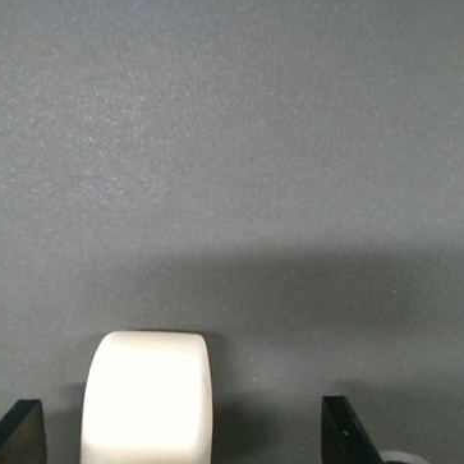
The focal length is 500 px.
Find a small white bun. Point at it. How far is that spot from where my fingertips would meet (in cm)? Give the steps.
Where the fingertips would meet: pixel (185, 431), depth ≈ 16.4 cm
Small white bun: pixel (147, 431), depth ≈ 13.7 cm
Forward = object depth - fingertip depth = 13.7 - 16.4 = -2.7 cm
Right of the fingertips ≈ -0.9 cm
Down from the fingertips ≈ -1.0 cm
Straight-line distance = √(forward² + right² + down²) = √((-2.7)² + (-0.9)² + (-1.0)²) = 3.0 cm
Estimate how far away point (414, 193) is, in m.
0.164
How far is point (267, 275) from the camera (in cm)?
16.7
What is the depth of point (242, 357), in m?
0.169
